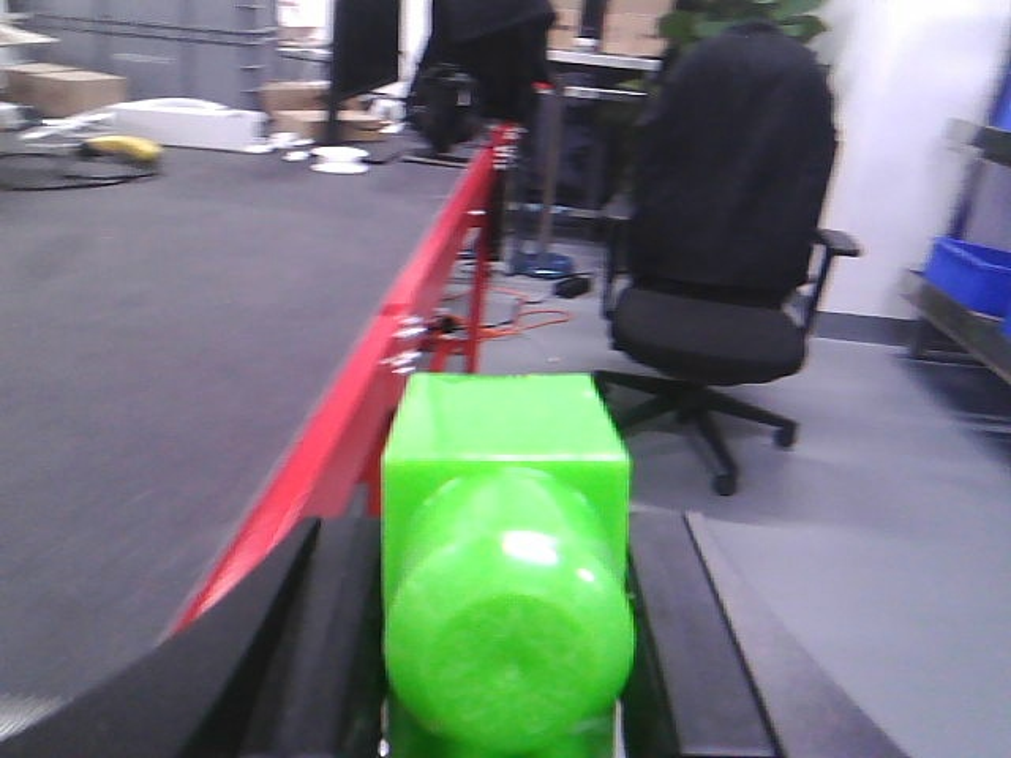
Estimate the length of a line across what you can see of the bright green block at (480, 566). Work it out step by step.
Physical span ≈ 2.8 cm
Edges: (384, 566), (624, 566)
Apparent span = 624 - 384 = 240 px
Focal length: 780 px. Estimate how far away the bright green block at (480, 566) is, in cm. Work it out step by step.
Depth = focal length * physical span / apparent span = 780 * 2.8 / 240 = 9.1 cm
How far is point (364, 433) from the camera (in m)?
0.77
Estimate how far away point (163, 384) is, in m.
0.76
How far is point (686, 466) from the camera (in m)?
2.12
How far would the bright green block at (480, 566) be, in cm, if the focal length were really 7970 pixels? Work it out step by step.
Depth = focal length * physical span / apparent span = 7970 * 2.8 / 240 = 93.0 cm
